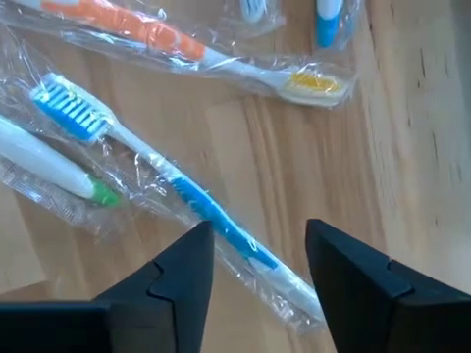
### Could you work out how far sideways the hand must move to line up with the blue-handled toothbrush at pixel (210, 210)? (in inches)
0.8 left

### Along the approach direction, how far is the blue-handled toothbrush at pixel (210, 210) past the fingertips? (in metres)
0.031

